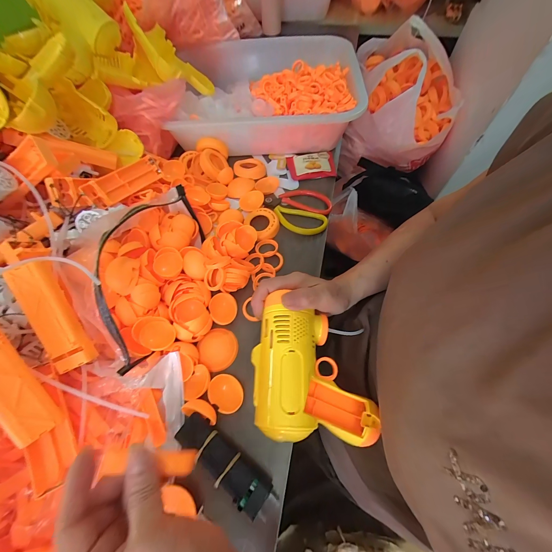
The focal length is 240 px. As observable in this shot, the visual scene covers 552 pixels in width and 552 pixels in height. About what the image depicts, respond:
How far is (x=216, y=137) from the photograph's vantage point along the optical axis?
43.4cm

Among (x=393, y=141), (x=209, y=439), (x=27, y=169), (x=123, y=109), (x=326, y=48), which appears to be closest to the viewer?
(x=209, y=439)

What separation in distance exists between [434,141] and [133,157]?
657mm

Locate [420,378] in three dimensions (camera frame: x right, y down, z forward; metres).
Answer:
(0.103, 0.073, 0.175)

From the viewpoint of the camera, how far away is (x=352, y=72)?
454mm

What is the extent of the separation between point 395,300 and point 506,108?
1.593 feet

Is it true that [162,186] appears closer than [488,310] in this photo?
No

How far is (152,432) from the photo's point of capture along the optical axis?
10.55 inches

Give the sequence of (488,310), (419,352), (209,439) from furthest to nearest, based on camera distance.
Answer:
(209,439), (419,352), (488,310)

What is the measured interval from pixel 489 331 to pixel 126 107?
1.716 feet

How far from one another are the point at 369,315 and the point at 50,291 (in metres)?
0.355

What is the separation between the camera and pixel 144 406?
276 millimetres

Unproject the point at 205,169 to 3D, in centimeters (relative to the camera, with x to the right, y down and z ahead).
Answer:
(-12.4, -18.7, 42.9)

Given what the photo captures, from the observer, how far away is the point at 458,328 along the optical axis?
0.552ft

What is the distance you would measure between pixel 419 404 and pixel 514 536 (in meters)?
0.065

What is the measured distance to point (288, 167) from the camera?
1.535 feet

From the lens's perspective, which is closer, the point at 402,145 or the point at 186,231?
the point at 186,231

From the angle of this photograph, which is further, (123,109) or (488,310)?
(123,109)

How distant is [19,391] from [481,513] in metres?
0.338

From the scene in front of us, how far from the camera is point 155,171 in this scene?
37.0cm

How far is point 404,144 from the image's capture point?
60.6 cm

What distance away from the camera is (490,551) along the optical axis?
0.415 ft

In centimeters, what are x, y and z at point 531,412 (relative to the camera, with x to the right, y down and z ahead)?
(13.1, 7.0, 12.5)
